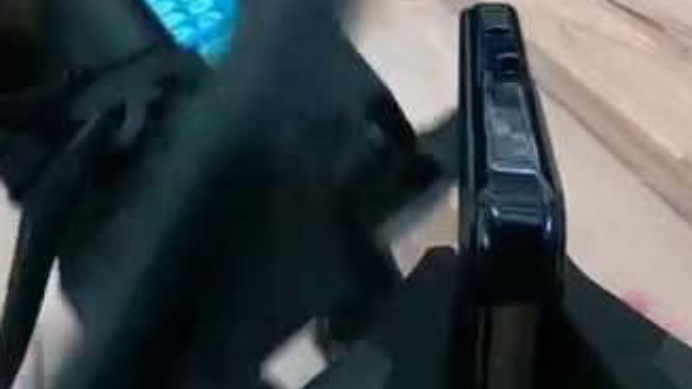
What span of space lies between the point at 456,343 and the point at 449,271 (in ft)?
0.066

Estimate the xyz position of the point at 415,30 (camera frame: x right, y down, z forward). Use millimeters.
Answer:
(42, -98, 403)

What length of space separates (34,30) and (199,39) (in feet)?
0.848

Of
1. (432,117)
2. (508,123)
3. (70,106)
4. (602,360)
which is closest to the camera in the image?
(602,360)

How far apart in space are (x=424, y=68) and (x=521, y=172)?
30.8 centimetres

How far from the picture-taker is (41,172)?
0.586 feet

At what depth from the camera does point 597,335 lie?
72 millimetres

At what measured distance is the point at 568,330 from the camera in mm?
75

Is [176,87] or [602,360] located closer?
[602,360]

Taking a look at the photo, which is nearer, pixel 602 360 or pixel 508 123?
pixel 602 360

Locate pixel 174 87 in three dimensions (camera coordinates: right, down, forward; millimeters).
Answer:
(-43, -27, 180)

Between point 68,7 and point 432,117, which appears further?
point 432,117

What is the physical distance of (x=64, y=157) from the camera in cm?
17.6

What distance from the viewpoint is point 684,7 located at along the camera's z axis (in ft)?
1.124

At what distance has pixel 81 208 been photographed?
0.596 feet

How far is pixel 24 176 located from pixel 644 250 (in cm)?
21.2

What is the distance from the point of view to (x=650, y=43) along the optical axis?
1.091 ft

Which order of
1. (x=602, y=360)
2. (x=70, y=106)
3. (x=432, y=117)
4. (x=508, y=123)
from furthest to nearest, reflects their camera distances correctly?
(x=432, y=117)
(x=70, y=106)
(x=508, y=123)
(x=602, y=360)

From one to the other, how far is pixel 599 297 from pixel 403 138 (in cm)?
11.6

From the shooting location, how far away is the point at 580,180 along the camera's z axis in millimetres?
290

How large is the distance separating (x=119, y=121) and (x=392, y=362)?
0.422 feet

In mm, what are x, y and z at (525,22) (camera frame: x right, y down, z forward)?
(102, -98, 377)

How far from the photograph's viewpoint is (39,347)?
12.94 inches
